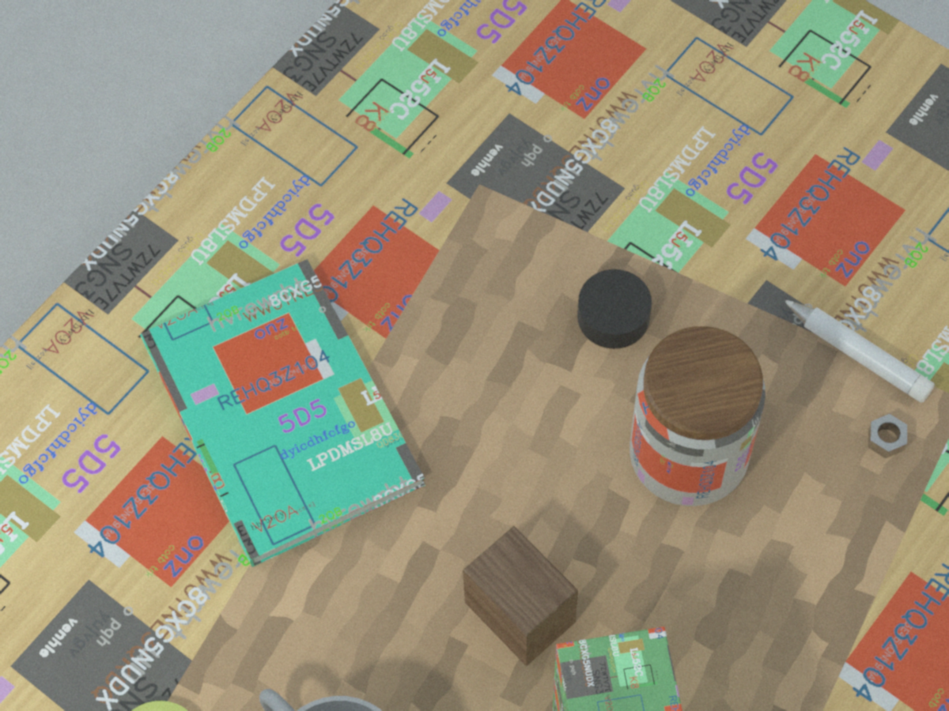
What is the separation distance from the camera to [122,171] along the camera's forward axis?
2.585 m

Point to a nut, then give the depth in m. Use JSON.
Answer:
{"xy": [892, 426], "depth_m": 1.467}

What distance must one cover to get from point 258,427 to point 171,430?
0.222ft

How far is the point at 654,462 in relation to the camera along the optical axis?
1403 mm

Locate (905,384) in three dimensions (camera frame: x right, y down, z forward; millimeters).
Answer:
(313, 21, 1474)

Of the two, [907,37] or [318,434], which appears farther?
[907,37]

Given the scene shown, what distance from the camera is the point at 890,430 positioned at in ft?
4.833

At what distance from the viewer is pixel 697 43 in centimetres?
162.2

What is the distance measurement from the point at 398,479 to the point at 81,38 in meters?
1.405

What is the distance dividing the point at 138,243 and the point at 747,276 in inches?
18.27

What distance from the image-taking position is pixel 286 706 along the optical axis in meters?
1.299

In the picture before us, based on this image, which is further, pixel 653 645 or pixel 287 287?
pixel 287 287

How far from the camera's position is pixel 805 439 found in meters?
1.472

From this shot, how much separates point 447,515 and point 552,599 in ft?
0.437

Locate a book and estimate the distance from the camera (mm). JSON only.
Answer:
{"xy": [281, 411], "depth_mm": 1472}

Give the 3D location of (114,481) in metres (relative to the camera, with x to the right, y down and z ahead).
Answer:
(-0.260, 0.091, 1.468)

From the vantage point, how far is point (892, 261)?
5.032ft

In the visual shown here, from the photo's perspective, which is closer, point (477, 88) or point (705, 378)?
point (705, 378)

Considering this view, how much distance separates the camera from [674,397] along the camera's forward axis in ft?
4.416
